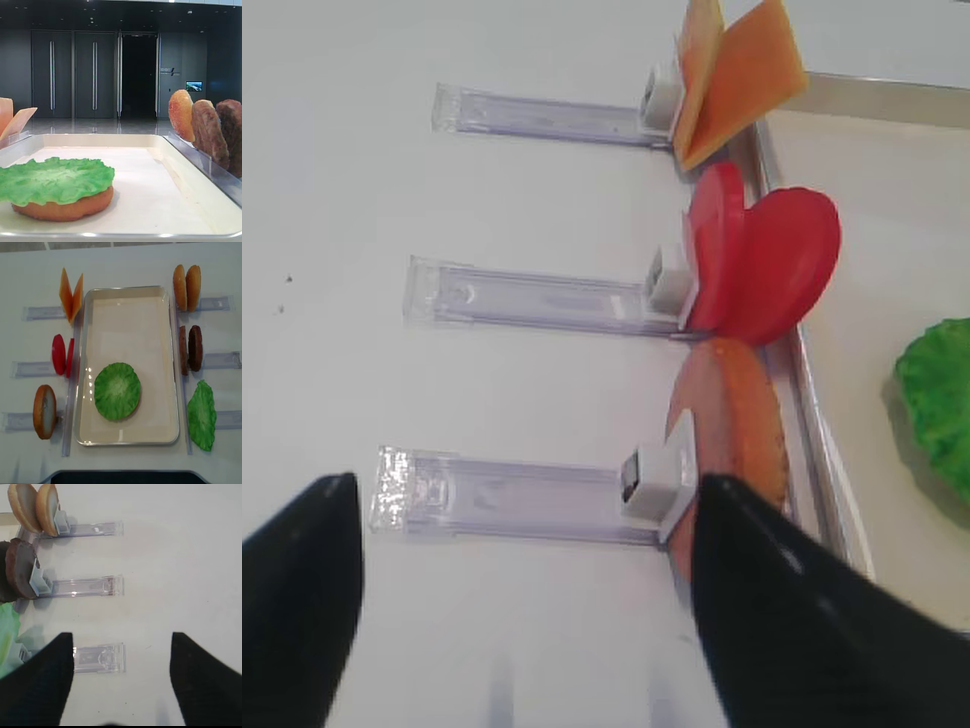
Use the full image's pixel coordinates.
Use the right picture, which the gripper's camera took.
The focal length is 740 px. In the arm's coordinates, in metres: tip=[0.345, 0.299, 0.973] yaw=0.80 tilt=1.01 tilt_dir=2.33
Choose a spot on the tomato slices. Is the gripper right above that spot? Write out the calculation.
Tomato slices: at (764, 265)
Where the gripper would land: (498, 718)
Offset right in the picture ≈ 0.123 m
Offset up in the picture ≈ 0.181 m
Picture right, in the arm's axes = (cos(yaw), sin(yaw)) = (cos(0.80), sin(0.80)) = (0.697, 0.717)
Picture up, in the arm's axes = (-sin(yaw), cos(yaw)) = (-0.717, 0.697)
Move = offset right × picture right + offset up × picture up = 0.123 × (0.697, 0.717) + 0.181 × (-0.717, 0.697) = (-0.044, 0.214) m
Goal = tip + move = (0.345, 0.299) + (-0.044, 0.214) = (0.301, 0.513) m
Distance to move = √((-0.044)² + 0.214²) = 0.218 m
Lined up (within 0.02 m)? 0.218 ≥ 0.02, so no
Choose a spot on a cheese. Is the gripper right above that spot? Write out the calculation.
Cheese: at (732, 69)
Where the gripper would land: (498, 718)
Offset right in the picture ≈ 0.137 m
Offset up in the picture ≈ 0.341 m
Picture right, in the arm's axes = (cos(yaw), sin(yaw)) = (cos(0.80), sin(0.80)) = (0.697, 0.717)
Picture up, in the arm's axes = (-sin(yaw), cos(yaw)) = (-0.717, 0.697)
Move = offset right × picture right + offset up × picture up = 0.137 × (0.697, 0.717) + 0.341 × (-0.717, 0.697) = (-0.149, 0.336) m
Goal = tip + move = (0.345, 0.299) + (-0.149, 0.336) = (0.196, 0.635) m
Distance to move = √((-0.149)² + 0.336²) = 0.368 m
Lined up (within 0.02 m)? 0.368 ≥ 0.02, so no
